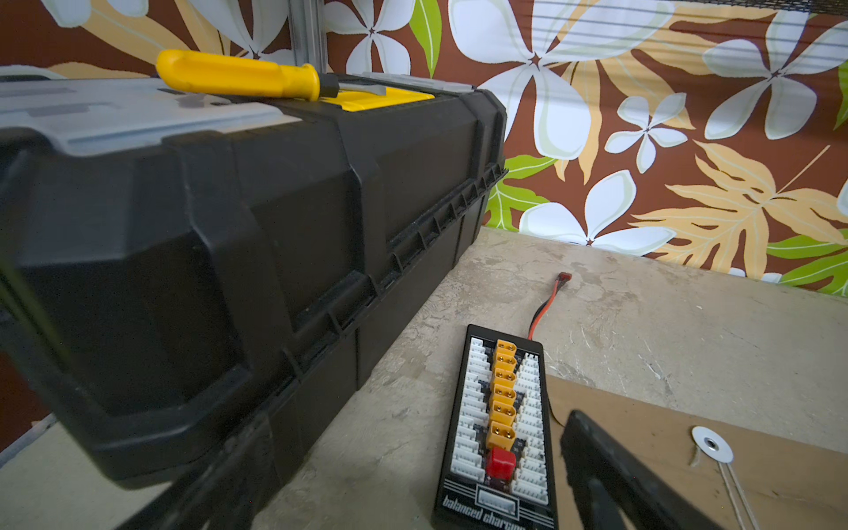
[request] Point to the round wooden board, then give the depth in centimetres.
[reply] round wooden board not visible
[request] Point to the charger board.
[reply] 500,427
